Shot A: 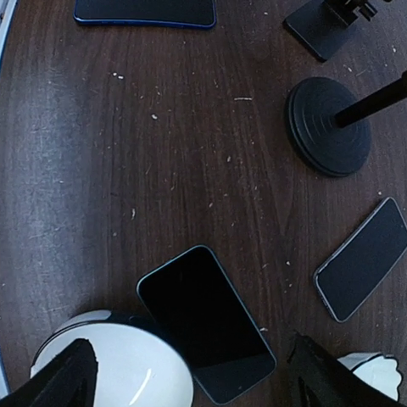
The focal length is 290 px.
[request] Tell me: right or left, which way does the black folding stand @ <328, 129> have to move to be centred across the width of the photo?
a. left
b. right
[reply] a
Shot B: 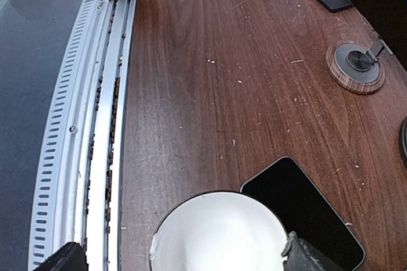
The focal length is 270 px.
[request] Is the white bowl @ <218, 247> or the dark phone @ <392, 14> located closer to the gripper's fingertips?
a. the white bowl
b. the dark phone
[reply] a
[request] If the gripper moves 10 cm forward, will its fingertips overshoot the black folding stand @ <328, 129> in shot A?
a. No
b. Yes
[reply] a
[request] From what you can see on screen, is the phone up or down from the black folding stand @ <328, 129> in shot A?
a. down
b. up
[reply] a
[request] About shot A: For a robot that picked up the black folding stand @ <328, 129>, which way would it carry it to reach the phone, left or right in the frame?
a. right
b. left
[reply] b
